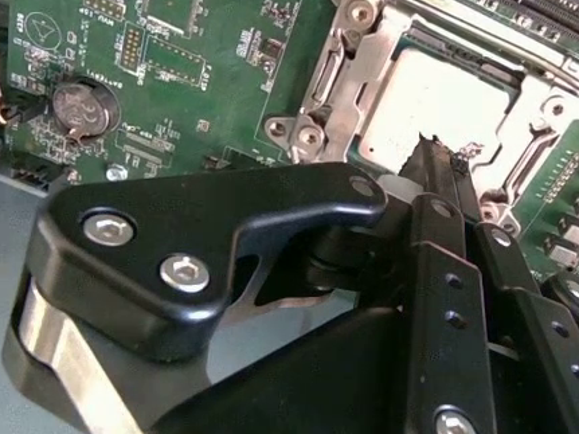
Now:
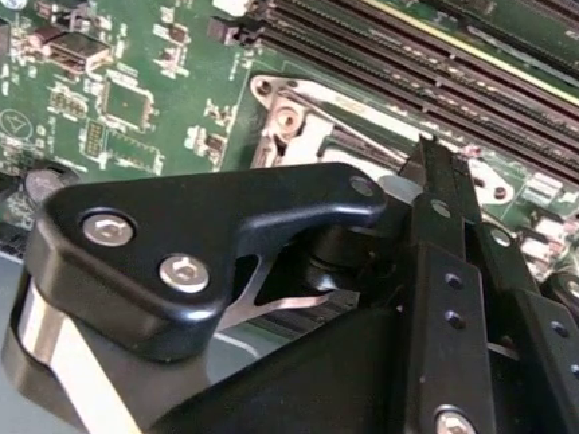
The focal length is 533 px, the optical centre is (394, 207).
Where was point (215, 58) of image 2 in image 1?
out of view
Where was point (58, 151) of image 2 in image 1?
[90, 63]
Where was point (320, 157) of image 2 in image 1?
[394, 61]
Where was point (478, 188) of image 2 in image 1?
[571, 99]
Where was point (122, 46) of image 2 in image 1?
out of view
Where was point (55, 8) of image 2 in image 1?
out of view
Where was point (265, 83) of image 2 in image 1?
out of view
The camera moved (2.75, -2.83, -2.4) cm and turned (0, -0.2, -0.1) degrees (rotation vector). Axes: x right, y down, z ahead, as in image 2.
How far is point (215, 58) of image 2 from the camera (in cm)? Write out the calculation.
Match in image 1: out of view, so can't triangulate
Depth ≈ 18.3 cm
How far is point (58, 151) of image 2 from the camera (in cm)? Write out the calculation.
Match in image 1: (90, 63)
Lens distortion: small
With the camera's turn undone = (90, 63) rotated by (0, 0.2, 0.1) degrees = (93, 63)
Parallax in y = 63 − 151 = -88 px
Pixels from centre = 63 − 207 = -144 px
Depth = (focal length × move down − pixels from centre × move ahead) ÷ parallax = (533 × (-2.83) − (-144) × (-2.4)) ÷ (-88) = (-1508.39 − 345.6) ÷ (-88) = -1853.99 ÷ (-88) = 21.1 cm
